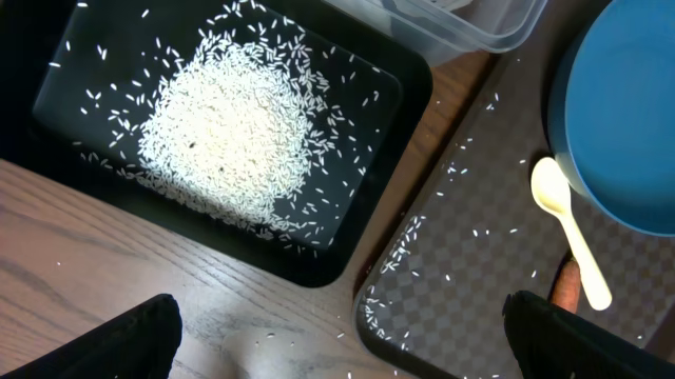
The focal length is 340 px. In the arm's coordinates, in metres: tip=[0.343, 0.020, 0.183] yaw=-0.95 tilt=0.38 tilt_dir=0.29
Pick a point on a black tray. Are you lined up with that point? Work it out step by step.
Black tray: pixel (36, 146)
Going straight down, the gripper lands at: (309, 208)
Gap right in the picture: about -0.200 m
Gap up in the picture: about 0.048 m
Picture right, in the arm's axes = (cos(yaw), sin(yaw)) = (cos(-0.95), sin(-0.95)) = (0.582, -0.813)
Picture up, in the arm's axes = (-sin(yaw), cos(yaw)) = (0.813, 0.582)
Move = gap right * picture right + gap up * picture up = -0.200 * (0.582, -0.813) + 0.048 * (0.813, 0.582) = (-0.077, 0.191) m
Goal = tip + move = (0.343, 0.020) + (-0.077, 0.191) = (0.266, 0.211) m
Distance to move = sqrt((-0.077)^2 + 0.191^2) = 0.206 m
Lined up (within 0.02 m)? 0.206 >= 0.02, so no
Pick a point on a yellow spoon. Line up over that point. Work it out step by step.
Yellow spoon: pixel (552, 194)
Going straight down, the gripper lands at: (309, 208)
Gap right in the picture: about 0.207 m
Gap up in the picture: about 0.012 m
Picture right, in the arm's axes = (cos(yaw), sin(yaw)) = (cos(-0.95), sin(-0.95)) = (0.582, -0.813)
Picture up, in the arm's axes = (-sin(yaw), cos(yaw)) = (0.813, 0.582)
Move = gap right * picture right + gap up * picture up = 0.207 * (0.582, -0.813) + 0.012 * (0.813, 0.582) = (0.130, -0.161) m
Goal = tip + move = (0.343, 0.020) + (0.130, -0.161) = (0.473, -0.141) m
Distance to move = sqrt(0.130^2 + (-0.161)^2) = 0.207 m
Lined up before the move (within 0.02 m)? 0.207 >= 0.02, so no
